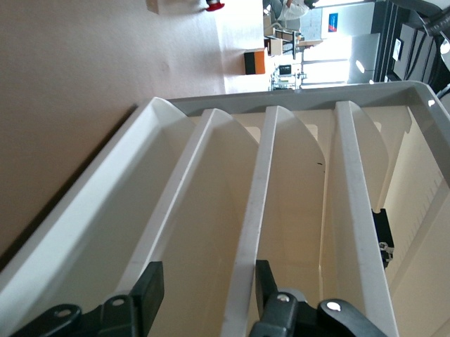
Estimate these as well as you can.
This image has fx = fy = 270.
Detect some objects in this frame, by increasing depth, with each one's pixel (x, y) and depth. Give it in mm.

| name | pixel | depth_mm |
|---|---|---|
| white plastic divided bin | [344, 192] | 191 |
| orange and black box | [254, 59] | 889 |

